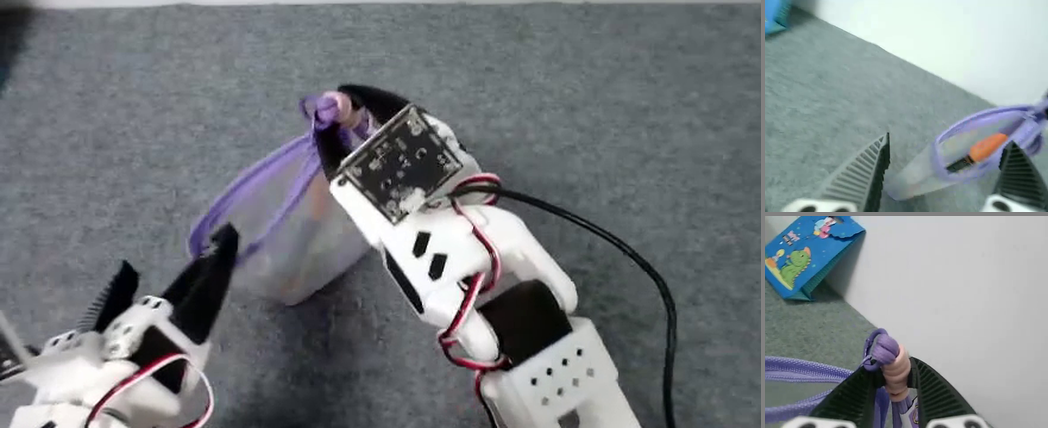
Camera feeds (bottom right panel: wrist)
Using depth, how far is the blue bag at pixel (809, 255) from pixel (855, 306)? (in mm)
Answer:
178 mm
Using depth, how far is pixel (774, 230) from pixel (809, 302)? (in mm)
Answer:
483 mm
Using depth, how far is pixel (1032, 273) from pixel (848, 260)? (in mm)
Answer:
468 mm
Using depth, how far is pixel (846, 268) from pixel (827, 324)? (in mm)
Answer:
188 mm
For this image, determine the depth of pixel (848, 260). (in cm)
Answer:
58 cm
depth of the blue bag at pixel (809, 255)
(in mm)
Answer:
527 mm
